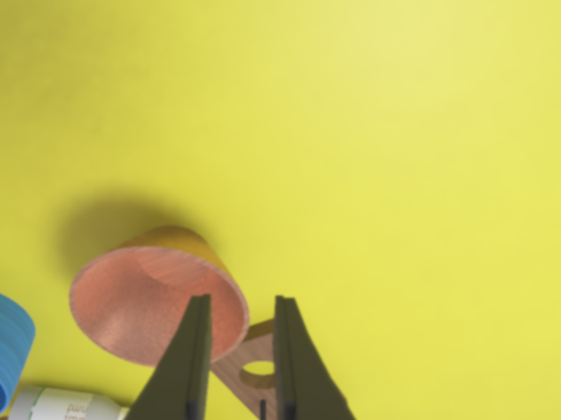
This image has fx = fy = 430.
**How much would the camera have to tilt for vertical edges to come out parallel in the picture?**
55°

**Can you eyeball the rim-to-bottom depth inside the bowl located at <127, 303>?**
0.047 m

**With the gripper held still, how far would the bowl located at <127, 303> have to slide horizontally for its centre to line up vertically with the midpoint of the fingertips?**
0.110 m

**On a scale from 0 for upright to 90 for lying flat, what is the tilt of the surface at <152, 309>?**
28°

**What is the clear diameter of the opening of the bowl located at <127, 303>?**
0.094 m

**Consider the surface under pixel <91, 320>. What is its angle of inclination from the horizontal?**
67°

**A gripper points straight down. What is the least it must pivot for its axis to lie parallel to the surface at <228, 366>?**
90°

